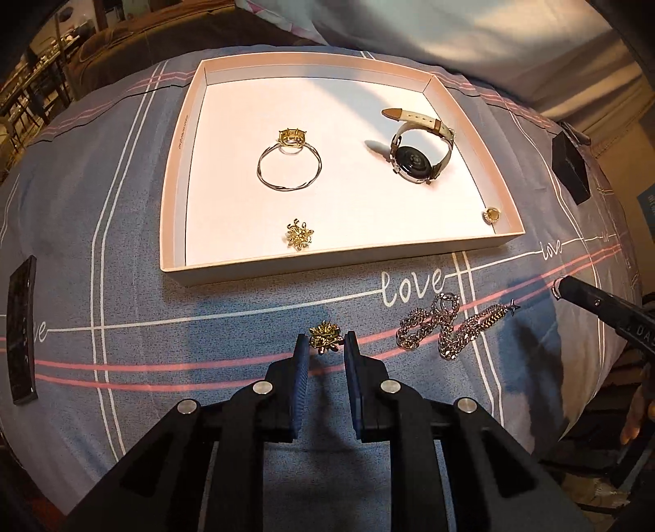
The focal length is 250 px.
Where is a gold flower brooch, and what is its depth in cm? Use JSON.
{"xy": [300, 236], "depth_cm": 16.9}
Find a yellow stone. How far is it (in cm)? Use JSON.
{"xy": [292, 138], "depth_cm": 18.9}
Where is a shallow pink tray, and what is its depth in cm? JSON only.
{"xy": [172, 172], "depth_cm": 13.7}
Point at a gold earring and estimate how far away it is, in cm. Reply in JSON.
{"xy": [491, 214], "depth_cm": 21.3}
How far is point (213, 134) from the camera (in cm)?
18.5
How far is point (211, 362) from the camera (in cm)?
14.0
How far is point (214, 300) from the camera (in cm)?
15.0
